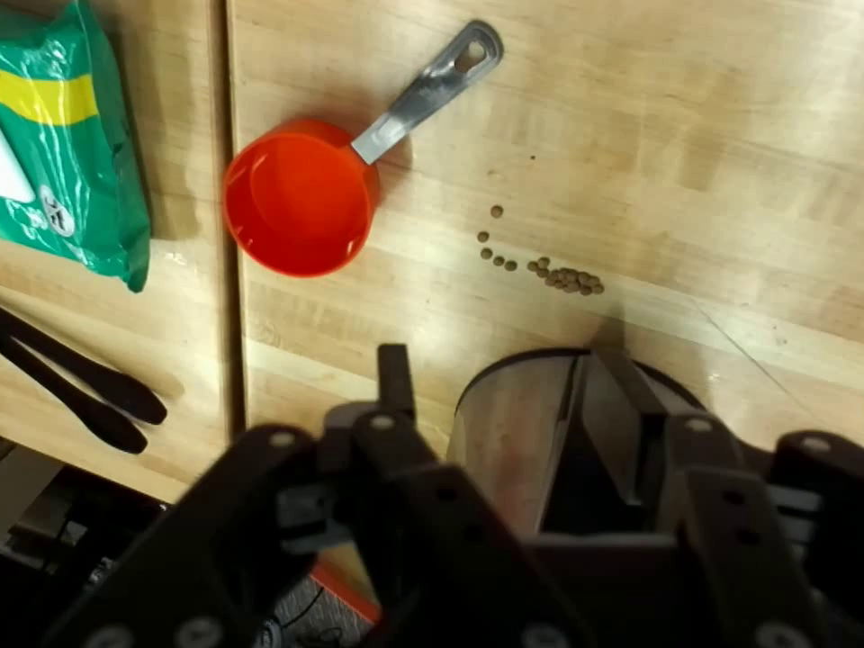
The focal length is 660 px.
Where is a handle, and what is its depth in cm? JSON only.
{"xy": [455, 70], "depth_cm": 27.8}
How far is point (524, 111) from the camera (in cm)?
29.0
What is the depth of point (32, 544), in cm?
206.2
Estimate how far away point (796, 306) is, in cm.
30.7
